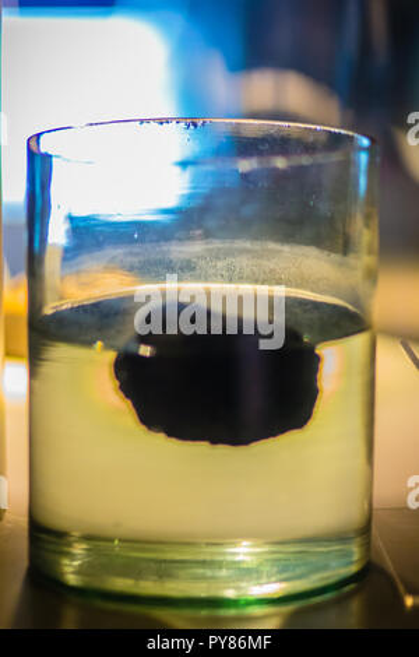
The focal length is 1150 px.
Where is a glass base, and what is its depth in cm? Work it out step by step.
Position in the image: (199, 568)
Opposite edges: (31, 562), (361, 568)
Apparent size = sqrt((361 - 31)^2 + (568 - 562)^2) = 330 px
Physical size: about 7.8 cm
Depth = focal length * physical size / apparent size = 1150 * 7.8 / 330 = 27.2 cm
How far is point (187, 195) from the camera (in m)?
0.282
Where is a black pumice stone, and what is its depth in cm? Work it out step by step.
Position in the image: (218, 386)
Opposite edges: (118, 380), (317, 390)
Apparent size = sqrt((317 - 118)^2 + (390 - 380)^2) = 199 px
Physical size: about 4.7 cm
Depth = focal length * physical size / apparent size = 1150 * 4.7 / 199 = 27.2 cm
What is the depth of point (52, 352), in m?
0.289
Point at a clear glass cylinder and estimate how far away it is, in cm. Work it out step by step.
Position in the image: (200, 358)
Opposite edges: (200, 123), (204, 597)
Apparent size = sqrt((204 - 200)^2 + (597 - 123)^2) = 474 px
Physical size: about 11.6 cm
Depth = focal length * physical size / apparent size = 1150 * 11.6 / 474 = 28.1 cm
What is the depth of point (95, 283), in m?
0.289
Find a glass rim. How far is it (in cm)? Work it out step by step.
Position in the image: (228, 161)
Opposite edges: (27, 139), (376, 144)
Apparent size = sqrt((376 - 27)^2 + (144 - 139)^2) = 349 px
Physical size: about 8.9 cm
Depth = focal length * physical size / apparent size = 1150 * 8.9 / 349 = 29.3 cm
